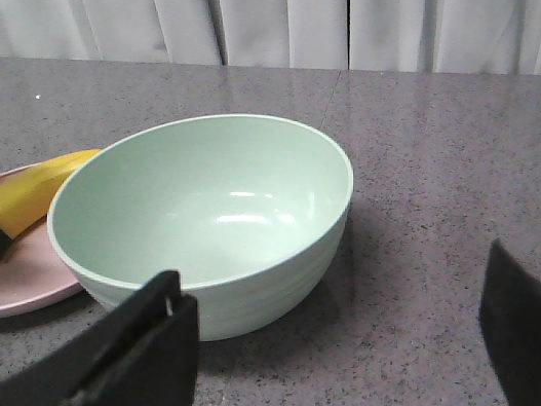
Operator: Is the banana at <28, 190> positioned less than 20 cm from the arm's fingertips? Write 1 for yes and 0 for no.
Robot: 0
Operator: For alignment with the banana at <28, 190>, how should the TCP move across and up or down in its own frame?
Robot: left by 27.4 cm, then down by 11.3 cm
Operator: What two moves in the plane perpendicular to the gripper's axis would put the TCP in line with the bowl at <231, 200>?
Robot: left by 8.6 cm, then down by 11.2 cm
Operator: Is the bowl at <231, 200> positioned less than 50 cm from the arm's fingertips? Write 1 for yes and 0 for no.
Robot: 1
